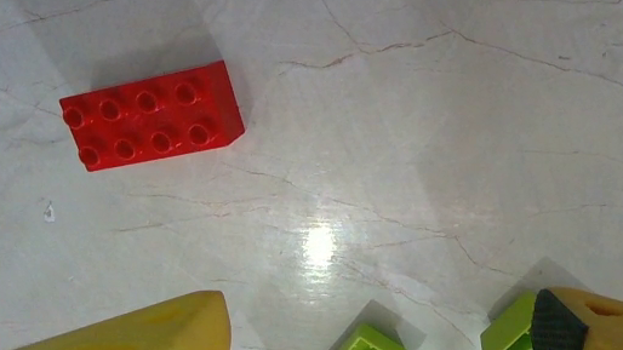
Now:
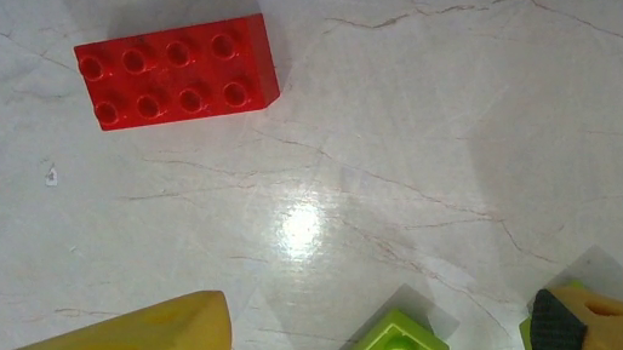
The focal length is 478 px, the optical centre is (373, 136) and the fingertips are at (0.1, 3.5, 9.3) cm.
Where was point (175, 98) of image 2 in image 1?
[147, 140]
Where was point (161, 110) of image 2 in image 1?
[136, 152]
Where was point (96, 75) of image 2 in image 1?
[78, 124]
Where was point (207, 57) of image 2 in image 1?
[173, 103]
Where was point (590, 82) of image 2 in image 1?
[523, 106]
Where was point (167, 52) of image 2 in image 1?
[138, 101]
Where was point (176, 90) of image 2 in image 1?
[148, 133]
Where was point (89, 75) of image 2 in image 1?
[72, 124]
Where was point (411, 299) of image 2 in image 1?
[379, 314]
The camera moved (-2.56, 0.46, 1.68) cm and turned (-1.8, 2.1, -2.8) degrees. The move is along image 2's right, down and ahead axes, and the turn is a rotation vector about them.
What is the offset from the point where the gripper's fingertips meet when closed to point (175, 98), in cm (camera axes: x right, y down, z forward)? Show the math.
Same point in image 1: (147, 140)
Lens distortion: small
Corrected for the turn = (147, 140) rotated by (1.8, -2.1, 2.8) degrees = (125, 113)
Disparity in x = 125 − 175 = -50 px
Pixels from centre = 125 − 373 = -248 px
Depth = (focal length × move right − pixels from centre × move ahead) / disparity = (478 × (-2.56) − (-248) × 1.68) / (-50) = (-1223.68 − (-416.64)) / (-50) = -807.04 / (-50) = 16.1 cm
Right of the camera = (x − centre x) × depth / focal length = (175 − 373) × 16.1 / 478 = -6.7 cm
Down from the camera = (y − centre y) × depth / focal length = (98 − 136) × 16.1 / 478 = -1.3 cm
From the fingertips = (right, down, depth) − fingertips = (-6.7, -1.3, 16.1) − (0.1, 3.5, 9.3) = (-6.8, -4.8, 6.8) cm
Between the fingers? no
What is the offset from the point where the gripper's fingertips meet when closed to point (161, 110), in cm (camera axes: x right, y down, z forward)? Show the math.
Same point in image 1: (136, 152)
Lens distortion: small
Corrected for the turn = (136, 152) rotated by (1.8, -2.1, 2.8) degrees = (114, 125)
Disparity in x = 114 − 161 = -47 px
Pixels from centre = 114 − 373 = -259 px
Depth = (focal length × move right − pixels from centre × move ahead) / disparity = (478 × (-2.56) − (-259) × 1.68) / (-47) = (-1223.68 − (-435.12)) / (-47) = -788.56 / (-47) = 16.8 cm
Right of the camera = (x − centre x) × depth / focal length = (161 − 373) × 16.8 / 478 = -7.5 cm
Down from the camera = (y − centre y) × depth / focal length = (110 − 136) × 16.8 / 478 = -0.9 cm
From the fingertips = (right, down, depth) − fingertips = (-7.5, -0.9, 16.8) − (0.1, 3.5, 9.3) = (-7.6, -4.4, 7.5) cm
Between the fingers? no
